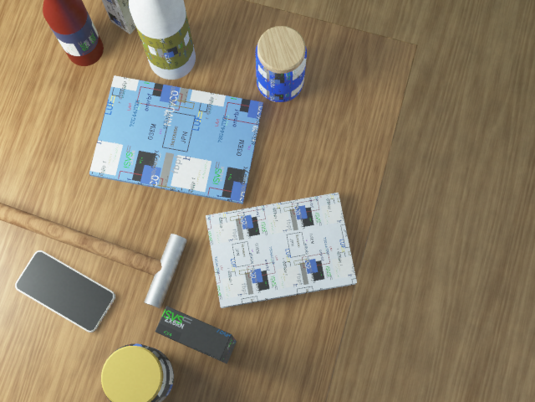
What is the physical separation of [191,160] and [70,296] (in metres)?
0.275

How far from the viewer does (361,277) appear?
2009mm

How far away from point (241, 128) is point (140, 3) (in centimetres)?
26.6

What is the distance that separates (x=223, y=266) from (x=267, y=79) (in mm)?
288

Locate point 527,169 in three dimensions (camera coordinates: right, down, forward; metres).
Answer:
(0.708, -0.085, 2.077)

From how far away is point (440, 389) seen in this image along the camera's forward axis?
1.942 meters

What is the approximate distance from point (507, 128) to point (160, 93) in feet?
4.000

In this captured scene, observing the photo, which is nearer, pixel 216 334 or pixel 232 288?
pixel 216 334

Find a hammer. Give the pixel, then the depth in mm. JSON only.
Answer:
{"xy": [106, 249], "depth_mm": 1143}

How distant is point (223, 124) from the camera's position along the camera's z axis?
3.953 feet

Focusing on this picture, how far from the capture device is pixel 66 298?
1.143 m

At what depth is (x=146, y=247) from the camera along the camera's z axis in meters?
1.170

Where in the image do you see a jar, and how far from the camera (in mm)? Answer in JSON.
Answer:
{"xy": [137, 374], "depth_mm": 1019}

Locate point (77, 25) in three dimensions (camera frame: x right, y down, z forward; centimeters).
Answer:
(-27.8, -25.6, 111.5)

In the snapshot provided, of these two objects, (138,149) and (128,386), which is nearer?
(128,386)

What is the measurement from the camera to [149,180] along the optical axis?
118.4 cm

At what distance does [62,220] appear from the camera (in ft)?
3.870

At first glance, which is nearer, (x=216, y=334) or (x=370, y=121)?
(x=216, y=334)

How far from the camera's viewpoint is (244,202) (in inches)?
46.70
